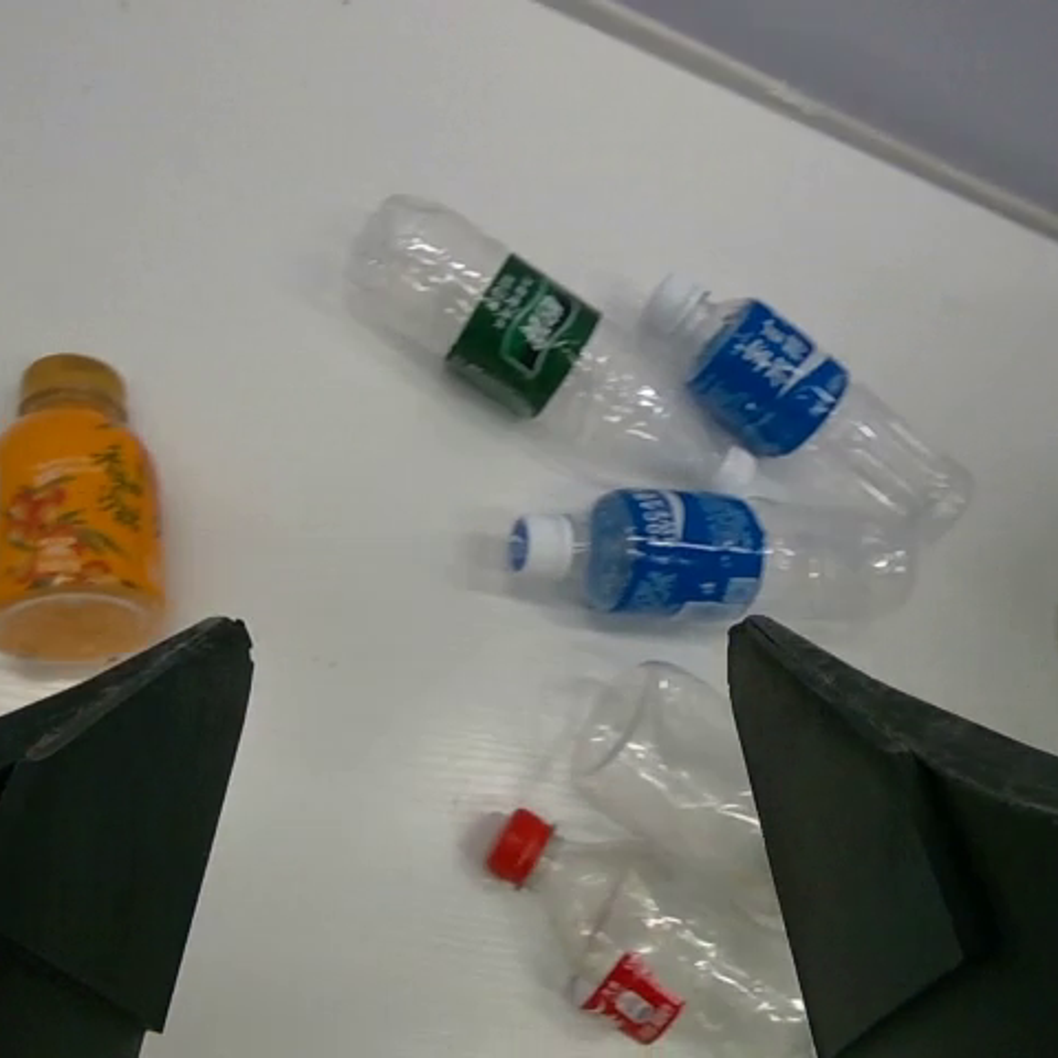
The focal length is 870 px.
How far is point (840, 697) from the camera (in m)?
0.10
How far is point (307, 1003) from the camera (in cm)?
33.6
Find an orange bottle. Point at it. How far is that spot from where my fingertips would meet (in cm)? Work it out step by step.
Where the fingertips would meet: pixel (490, 636), depth ≈ 14.9 cm
Orange bottle: pixel (67, 541), depth ≈ 29.0 cm
Forward = object depth − fingertip depth = 29.0 − 14.9 = 14.1 cm
Right of the fingertips ≈ -14.9 cm
Down from the fingertips ≈ -1.7 cm
Total distance = √(forward² + right² + down²) = √(14.1² + (-14.9)² + (-1.7)²) = 20.6 cm
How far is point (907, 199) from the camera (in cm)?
63.3
